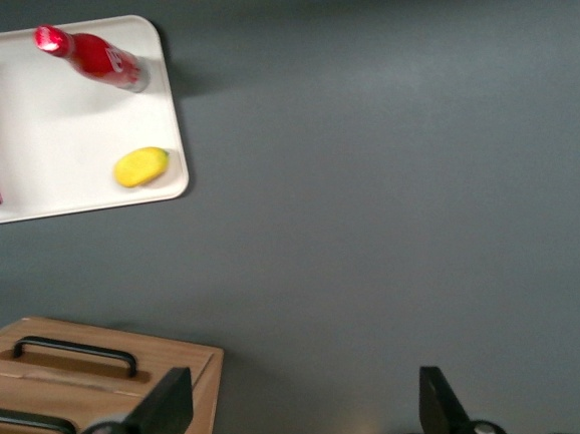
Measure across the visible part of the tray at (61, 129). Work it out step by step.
Real size ~ 26.7 cm
Edges: (69, 24), (96, 208)
Apparent size = sqrt((96 - 69)**2 + (208 - 24)**2) = 186 px
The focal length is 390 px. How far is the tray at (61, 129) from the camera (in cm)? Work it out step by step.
Distance = focal length * real size / apparent size = 390 * 26.7 / 186 = 56.0 cm
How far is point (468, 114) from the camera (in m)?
0.60
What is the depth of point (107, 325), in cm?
64.9
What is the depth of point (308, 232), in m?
0.63
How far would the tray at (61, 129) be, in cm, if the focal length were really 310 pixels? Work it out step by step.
Distance = focal length * real size / apparent size = 310 * 26.7 / 186 = 44.5 cm
